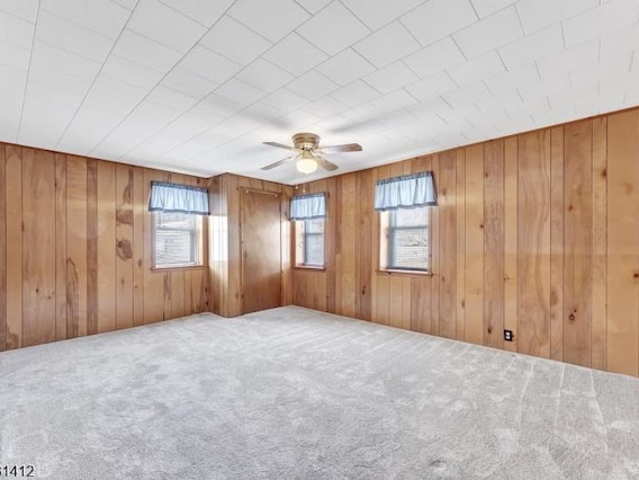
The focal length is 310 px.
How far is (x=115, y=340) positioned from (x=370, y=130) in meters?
3.83

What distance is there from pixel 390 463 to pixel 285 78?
244 cm

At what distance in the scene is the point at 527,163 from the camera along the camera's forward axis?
3.10 metres

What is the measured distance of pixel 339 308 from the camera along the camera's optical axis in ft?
16.5

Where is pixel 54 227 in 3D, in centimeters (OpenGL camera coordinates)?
(-319, 16, -391)

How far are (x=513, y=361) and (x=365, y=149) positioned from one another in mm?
2750

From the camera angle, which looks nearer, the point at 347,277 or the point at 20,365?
the point at 20,365

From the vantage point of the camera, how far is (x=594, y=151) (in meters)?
2.71

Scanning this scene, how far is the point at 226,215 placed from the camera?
197 inches

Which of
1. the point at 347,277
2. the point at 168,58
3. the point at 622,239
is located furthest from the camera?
the point at 347,277

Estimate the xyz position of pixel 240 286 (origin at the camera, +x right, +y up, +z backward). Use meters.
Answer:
(-1.26, -0.75, -5.05)

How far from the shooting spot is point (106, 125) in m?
3.05

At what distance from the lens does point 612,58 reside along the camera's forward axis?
6.03ft

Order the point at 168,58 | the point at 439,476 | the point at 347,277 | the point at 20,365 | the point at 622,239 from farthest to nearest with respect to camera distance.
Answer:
the point at 347,277
the point at 20,365
the point at 622,239
the point at 168,58
the point at 439,476

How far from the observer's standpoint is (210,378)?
9.04 feet

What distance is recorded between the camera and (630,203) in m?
2.54

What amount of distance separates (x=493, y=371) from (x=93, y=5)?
372 cm

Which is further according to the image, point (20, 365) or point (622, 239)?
point (20, 365)

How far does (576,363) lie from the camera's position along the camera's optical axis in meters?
2.80

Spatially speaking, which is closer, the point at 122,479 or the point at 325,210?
the point at 122,479

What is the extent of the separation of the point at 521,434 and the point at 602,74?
96.2 inches

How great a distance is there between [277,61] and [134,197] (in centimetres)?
355

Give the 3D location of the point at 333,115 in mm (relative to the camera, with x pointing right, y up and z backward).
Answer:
(131, 1091, -2709)
